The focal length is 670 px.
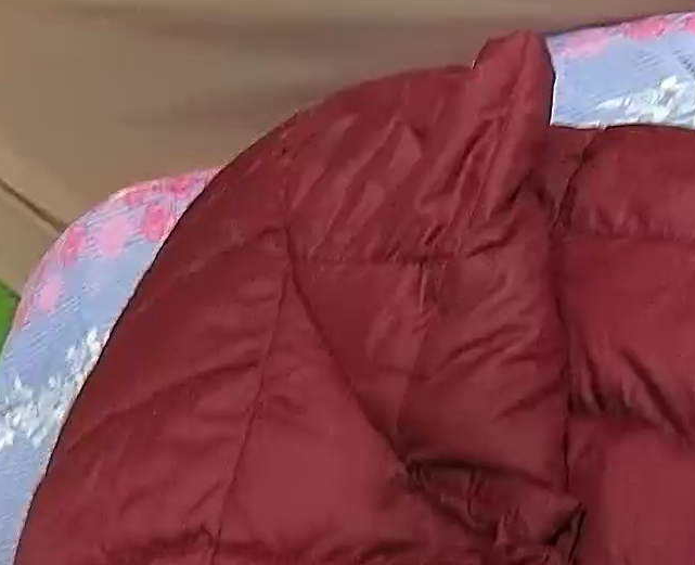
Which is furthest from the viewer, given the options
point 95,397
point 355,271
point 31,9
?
point 31,9

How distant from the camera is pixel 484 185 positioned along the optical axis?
0.662 feet

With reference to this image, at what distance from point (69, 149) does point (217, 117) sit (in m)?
0.150

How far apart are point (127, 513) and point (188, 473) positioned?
0.106 feet

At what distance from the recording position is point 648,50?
354 millimetres

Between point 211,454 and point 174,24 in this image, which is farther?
point 174,24

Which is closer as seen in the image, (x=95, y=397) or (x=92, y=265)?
(x=95, y=397)

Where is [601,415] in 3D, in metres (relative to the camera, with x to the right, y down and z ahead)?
(0.073, 0.037, 0.180)

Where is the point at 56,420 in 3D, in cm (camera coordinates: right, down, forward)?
(-23.3, 9.3, 49.0)

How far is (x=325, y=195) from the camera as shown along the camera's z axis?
0.226 metres

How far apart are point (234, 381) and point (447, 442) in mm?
73

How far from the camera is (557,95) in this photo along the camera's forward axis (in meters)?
0.370

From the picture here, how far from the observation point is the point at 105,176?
0.587 metres

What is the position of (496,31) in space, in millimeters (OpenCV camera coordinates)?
(91, -175, 427)

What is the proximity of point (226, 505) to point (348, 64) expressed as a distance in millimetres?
374

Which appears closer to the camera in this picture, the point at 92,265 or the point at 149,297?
the point at 149,297

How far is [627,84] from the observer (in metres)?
0.341

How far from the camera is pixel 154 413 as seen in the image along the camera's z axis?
0.219 meters

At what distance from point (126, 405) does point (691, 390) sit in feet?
0.626

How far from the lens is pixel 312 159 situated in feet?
0.785

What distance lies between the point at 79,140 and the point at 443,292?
0.487m

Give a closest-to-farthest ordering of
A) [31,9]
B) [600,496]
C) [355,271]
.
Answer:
[600,496], [355,271], [31,9]

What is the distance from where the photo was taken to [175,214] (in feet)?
1.801
